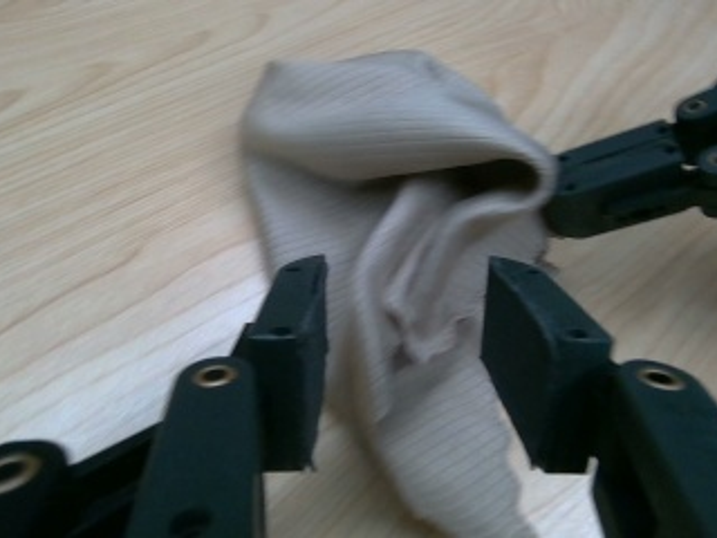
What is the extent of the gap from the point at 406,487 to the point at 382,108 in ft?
0.33

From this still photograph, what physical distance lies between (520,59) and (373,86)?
0.14m

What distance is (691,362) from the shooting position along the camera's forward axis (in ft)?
0.54

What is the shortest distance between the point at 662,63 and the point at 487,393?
24.7 centimetres

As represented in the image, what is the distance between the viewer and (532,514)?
12.8 centimetres

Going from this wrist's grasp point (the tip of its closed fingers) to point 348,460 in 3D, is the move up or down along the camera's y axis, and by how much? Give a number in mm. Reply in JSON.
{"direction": "down", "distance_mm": 44}

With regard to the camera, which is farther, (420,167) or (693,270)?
(693,270)

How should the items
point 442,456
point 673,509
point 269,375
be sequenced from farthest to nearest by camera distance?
point 442,456 → point 269,375 → point 673,509

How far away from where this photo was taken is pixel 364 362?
116 mm

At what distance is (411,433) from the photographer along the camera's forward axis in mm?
121

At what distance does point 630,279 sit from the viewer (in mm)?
182

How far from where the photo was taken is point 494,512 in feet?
0.36

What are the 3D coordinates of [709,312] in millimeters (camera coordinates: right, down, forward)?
(130, 16, 179)

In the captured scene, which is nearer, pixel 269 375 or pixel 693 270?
pixel 269 375

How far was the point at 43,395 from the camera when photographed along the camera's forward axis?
0.424 ft

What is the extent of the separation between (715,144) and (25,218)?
0.706 feet

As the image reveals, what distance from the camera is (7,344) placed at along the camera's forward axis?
0.444 feet

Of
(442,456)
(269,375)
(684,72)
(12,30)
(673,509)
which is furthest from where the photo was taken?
(684,72)

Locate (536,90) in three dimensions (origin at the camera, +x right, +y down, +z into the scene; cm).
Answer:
(8.9, -8.9, 24.2)

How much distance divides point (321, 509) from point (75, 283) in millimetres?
99

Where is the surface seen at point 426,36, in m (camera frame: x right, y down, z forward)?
(0.036, -0.122, 0.255)

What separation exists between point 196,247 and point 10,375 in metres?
0.06

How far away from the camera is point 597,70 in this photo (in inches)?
10.27

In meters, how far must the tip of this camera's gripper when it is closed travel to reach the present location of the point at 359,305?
0.01

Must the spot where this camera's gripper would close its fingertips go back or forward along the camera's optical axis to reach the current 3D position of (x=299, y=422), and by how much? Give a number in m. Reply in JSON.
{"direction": "back", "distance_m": 0.038}

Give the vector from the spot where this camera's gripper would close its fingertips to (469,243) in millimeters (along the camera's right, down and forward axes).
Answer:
(22, -15, 24)

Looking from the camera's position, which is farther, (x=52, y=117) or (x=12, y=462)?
(x=52, y=117)
